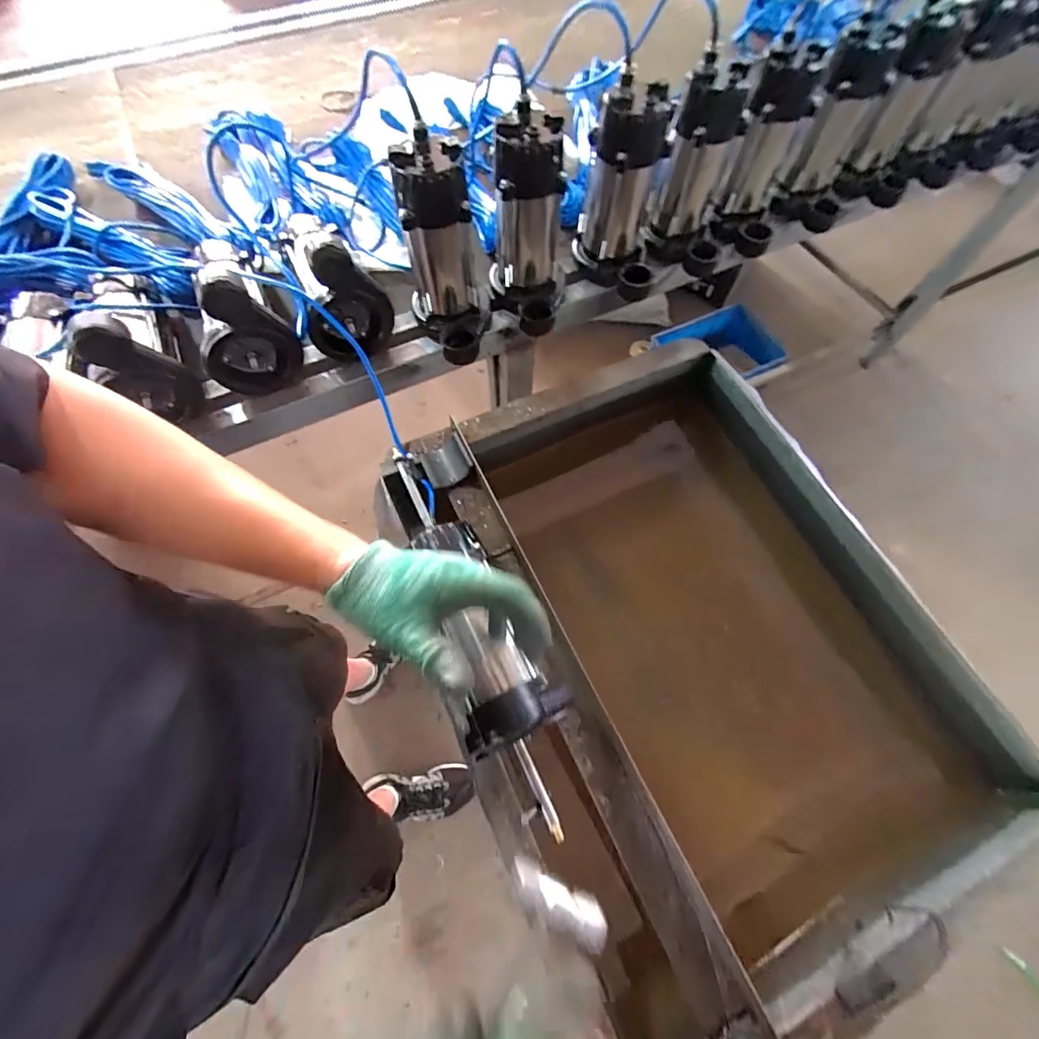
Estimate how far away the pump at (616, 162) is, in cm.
68.4
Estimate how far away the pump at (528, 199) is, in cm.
64.7
